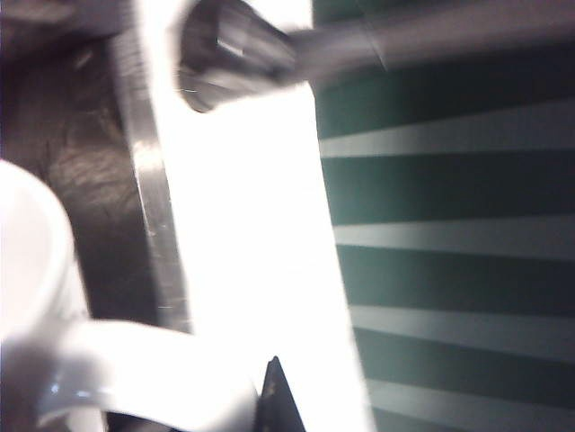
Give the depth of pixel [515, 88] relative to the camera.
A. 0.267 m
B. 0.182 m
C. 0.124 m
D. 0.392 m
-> A
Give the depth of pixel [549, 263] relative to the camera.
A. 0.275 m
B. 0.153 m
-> A
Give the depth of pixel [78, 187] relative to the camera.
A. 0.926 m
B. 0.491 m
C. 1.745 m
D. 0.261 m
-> D
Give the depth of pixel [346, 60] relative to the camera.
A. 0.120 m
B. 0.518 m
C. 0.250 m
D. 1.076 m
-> C
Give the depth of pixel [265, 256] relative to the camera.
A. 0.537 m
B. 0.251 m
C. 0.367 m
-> C
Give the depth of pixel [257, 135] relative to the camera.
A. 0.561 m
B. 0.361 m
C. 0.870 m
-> B
